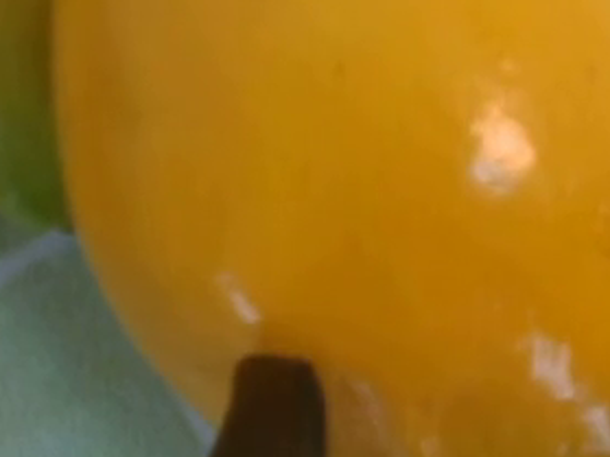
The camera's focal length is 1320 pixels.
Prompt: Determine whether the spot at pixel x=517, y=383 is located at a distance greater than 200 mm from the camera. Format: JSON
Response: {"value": false}

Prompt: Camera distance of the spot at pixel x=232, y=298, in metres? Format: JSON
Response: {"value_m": 0.11}

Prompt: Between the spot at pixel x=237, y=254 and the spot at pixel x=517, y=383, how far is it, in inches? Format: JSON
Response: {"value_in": 1}

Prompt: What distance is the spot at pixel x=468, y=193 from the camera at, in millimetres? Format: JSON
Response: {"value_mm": 111}

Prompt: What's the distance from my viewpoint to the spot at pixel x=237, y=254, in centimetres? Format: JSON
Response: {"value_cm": 11}

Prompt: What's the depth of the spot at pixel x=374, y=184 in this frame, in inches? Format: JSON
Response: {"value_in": 4}

